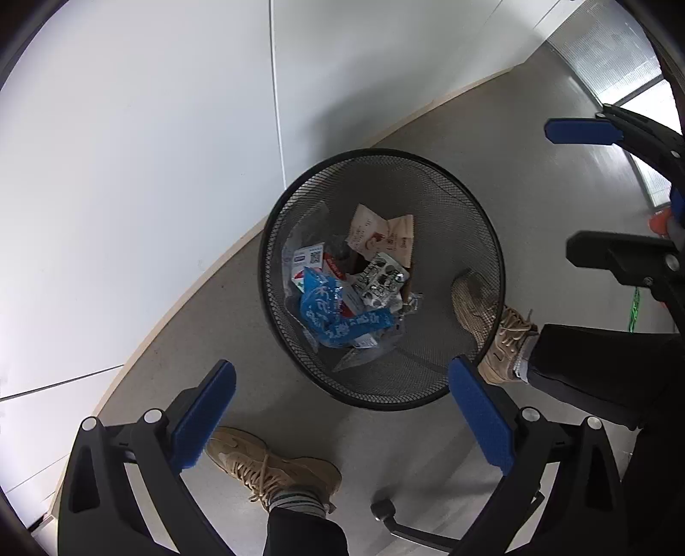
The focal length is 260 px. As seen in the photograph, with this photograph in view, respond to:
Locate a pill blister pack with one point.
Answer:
(381,278)

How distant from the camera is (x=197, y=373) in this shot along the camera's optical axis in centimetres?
44.9

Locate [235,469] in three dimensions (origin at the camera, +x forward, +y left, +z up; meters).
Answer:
(0.384, 0.203, -0.362)

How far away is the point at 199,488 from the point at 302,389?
35.6 centimetres

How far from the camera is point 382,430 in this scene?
1.572 feet

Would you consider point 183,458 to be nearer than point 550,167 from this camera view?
Yes

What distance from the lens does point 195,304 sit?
1.535ft

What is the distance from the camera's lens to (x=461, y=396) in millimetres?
80

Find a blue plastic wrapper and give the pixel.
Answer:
[326, 314]

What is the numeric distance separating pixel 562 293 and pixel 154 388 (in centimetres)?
109.6

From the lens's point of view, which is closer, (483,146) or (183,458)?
(183,458)

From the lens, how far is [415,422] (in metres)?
0.488

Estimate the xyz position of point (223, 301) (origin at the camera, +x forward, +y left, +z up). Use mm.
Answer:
(475, 228, -35)

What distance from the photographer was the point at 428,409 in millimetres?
495

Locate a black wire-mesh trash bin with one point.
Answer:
(480,214)

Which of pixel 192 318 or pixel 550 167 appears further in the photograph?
pixel 550 167

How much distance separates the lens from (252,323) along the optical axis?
47.8 cm

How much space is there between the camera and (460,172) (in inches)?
22.24

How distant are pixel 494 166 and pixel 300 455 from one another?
33.60 inches

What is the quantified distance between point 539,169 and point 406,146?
0.490 metres
